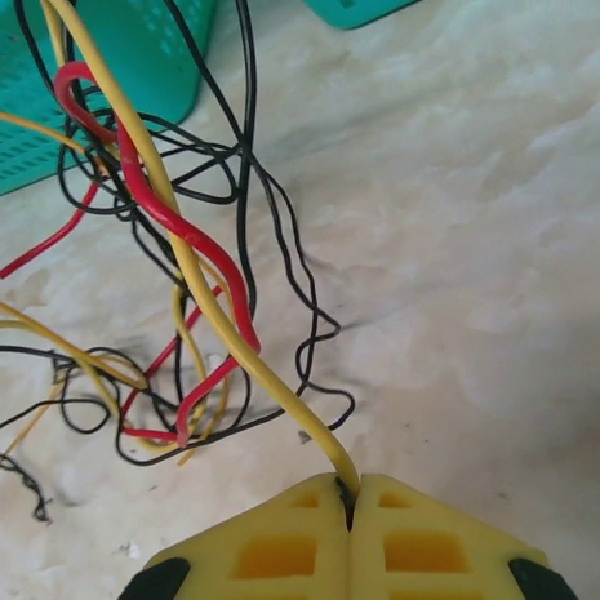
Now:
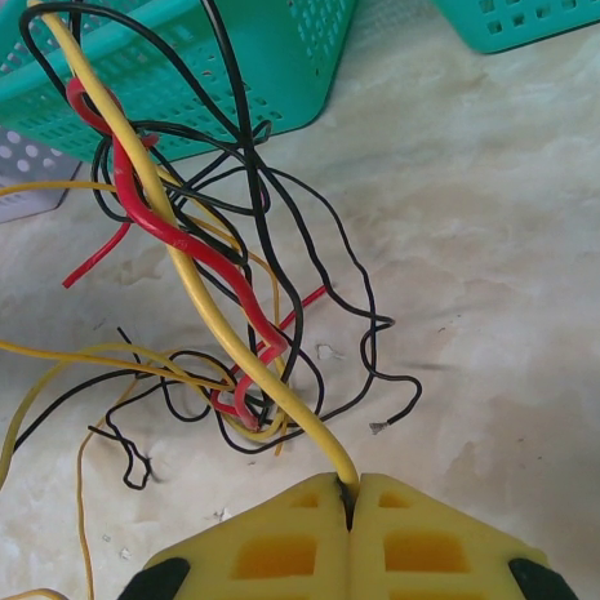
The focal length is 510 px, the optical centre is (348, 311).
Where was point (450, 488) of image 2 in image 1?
hidden
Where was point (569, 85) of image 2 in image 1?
[428, 54]
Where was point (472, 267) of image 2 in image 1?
[349, 254]
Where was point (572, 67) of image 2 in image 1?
[429, 36]
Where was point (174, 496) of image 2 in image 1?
[79, 534]
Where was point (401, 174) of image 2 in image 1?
[275, 165]
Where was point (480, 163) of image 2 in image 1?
[349, 144]
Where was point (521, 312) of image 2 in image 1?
[399, 294]
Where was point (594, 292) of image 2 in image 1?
[464, 264]
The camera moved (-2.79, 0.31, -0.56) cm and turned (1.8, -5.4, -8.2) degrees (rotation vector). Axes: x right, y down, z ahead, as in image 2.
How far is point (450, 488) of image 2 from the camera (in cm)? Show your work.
In image 1: hidden, so can't triangulate
Depth by eye ≈ 16.8 cm
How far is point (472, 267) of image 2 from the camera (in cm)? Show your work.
In image 1: (349, 254)
Lens distortion: small
Corrected for the turn = (349, 254) rotated by (-1.8, 5.4, 8.2) degrees = (404, 274)
Disparity in x = 404 - 472 = -68 px
Pixels from centre = 404 - 348 = 56 px
Depth = (focal length × move right - pixels from centre × move ahead) / disparity = (510 × (-2.79) - 56 × (-0.56)) / (-68) = (-1422.9 - (-31.36)) / (-68) = -1391.54 / (-68) = 20.5 cm
